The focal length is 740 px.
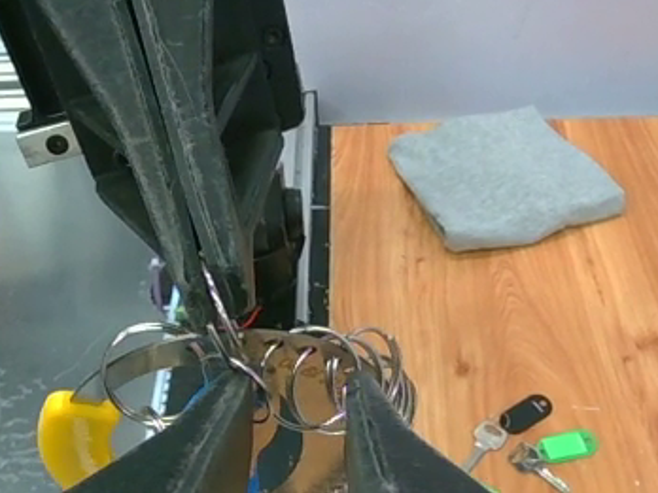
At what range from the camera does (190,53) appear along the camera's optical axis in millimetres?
148

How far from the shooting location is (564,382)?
613 mm

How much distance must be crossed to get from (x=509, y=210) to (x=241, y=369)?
61.3 cm

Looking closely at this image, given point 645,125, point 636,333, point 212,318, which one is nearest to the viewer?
point 212,318

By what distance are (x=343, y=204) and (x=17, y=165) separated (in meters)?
0.380

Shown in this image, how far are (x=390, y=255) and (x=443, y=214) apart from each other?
66 mm

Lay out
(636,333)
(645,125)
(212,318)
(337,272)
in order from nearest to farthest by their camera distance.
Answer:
(212,318) → (636,333) → (337,272) → (645,125)

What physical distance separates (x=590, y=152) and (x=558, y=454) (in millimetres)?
384

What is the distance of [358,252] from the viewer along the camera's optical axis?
72.8 centimetres

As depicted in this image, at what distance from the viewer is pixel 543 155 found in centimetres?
78.7

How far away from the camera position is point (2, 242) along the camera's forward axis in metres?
0.758

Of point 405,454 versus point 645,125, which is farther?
point 645,125

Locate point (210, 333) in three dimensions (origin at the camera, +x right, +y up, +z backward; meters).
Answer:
(-0.023, -0.017, -0.140)

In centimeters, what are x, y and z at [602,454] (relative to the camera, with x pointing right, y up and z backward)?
(21.4, -16.3, -56.5)

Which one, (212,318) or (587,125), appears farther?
(587,125)

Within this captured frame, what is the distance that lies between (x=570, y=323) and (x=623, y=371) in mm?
62

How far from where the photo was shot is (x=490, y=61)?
873 millimetres

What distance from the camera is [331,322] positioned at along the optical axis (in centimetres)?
67.0

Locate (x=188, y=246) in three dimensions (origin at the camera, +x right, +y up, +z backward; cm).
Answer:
(-2.7, 0.0, -14.1)

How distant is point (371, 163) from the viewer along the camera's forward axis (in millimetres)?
823

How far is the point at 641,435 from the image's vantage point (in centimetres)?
57.5

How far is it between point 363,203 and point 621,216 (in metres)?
0.262
